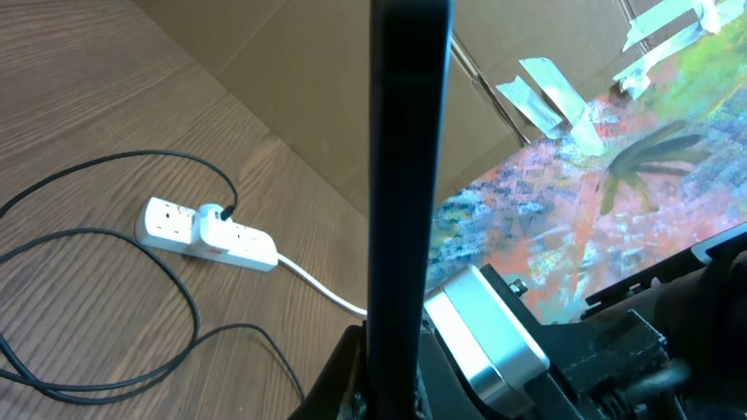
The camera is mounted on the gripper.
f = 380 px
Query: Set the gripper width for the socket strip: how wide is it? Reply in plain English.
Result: Edge to edge, the socket strip spans 7.1 centimeters.
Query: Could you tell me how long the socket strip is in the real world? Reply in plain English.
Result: Lengthwise, the socket strip comes in at around 20.3 centimeters.
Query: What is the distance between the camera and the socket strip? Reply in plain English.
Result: The range from the camera to the socket strip is 48.4 centimeters.
